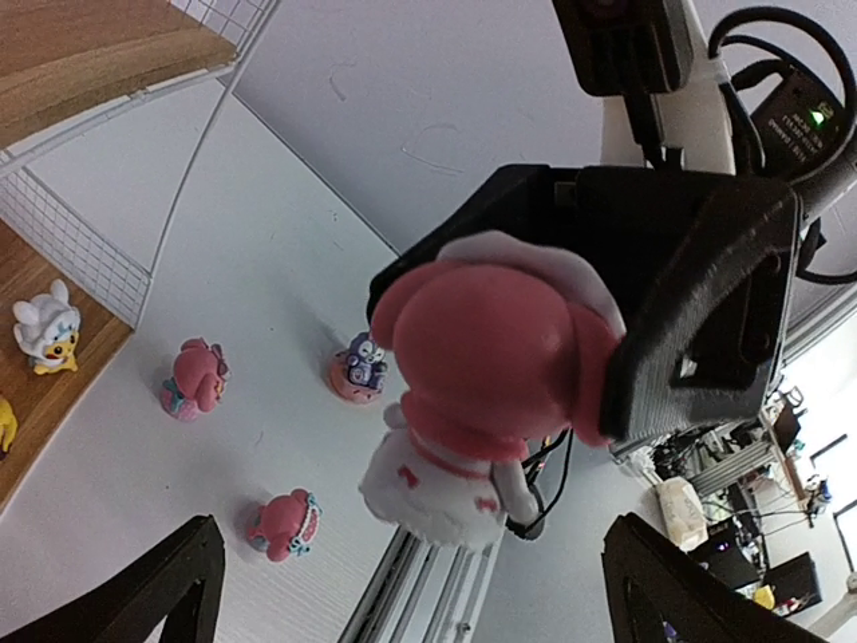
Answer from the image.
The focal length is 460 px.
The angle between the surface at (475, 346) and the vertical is 17°.
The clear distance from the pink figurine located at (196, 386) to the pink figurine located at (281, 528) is 77 millimetres.
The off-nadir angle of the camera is 57°.
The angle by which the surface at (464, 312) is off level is 63°.
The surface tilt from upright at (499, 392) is 8°.
